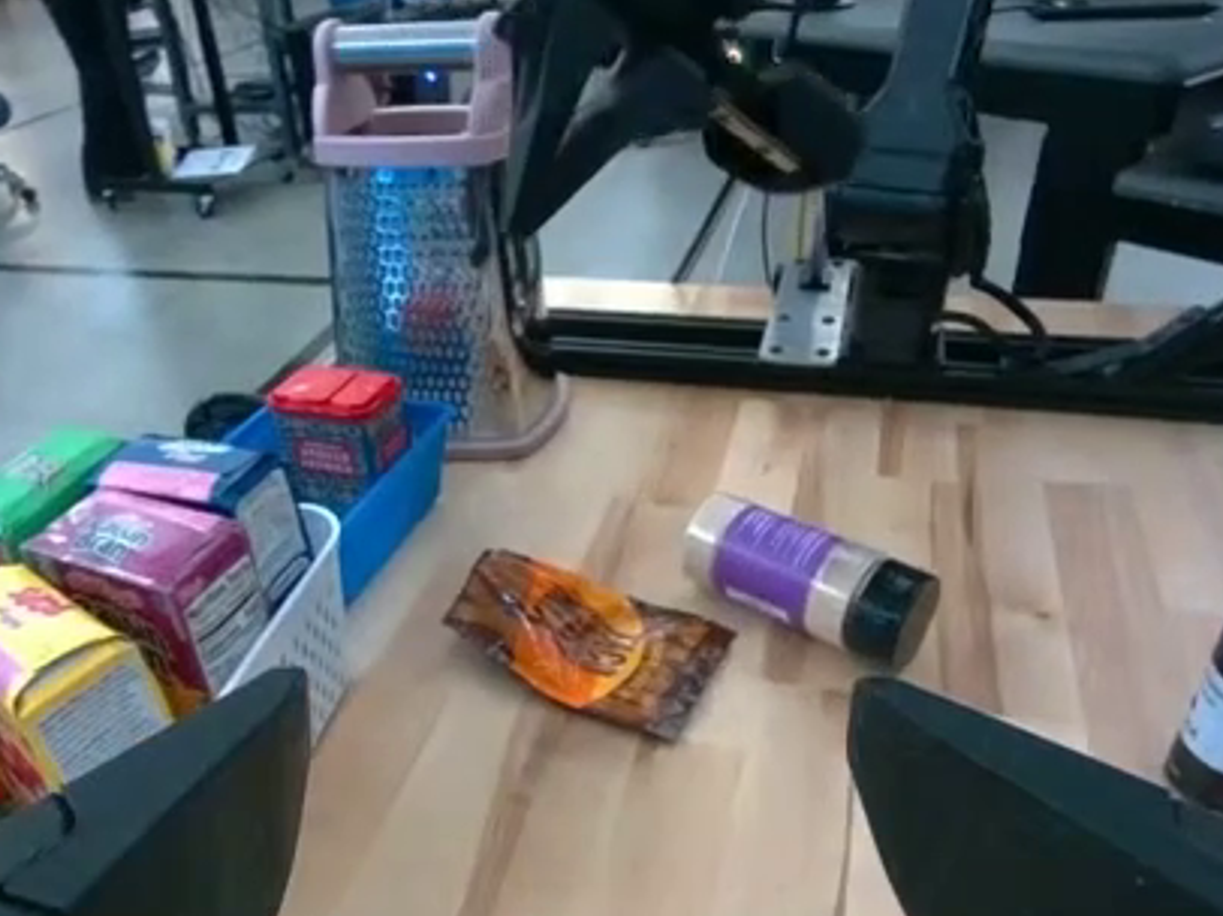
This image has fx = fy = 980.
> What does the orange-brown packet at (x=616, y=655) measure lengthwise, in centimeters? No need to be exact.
12
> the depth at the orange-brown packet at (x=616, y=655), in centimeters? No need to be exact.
45
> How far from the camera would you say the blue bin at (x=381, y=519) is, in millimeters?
515
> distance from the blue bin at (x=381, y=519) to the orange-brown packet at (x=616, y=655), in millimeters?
147
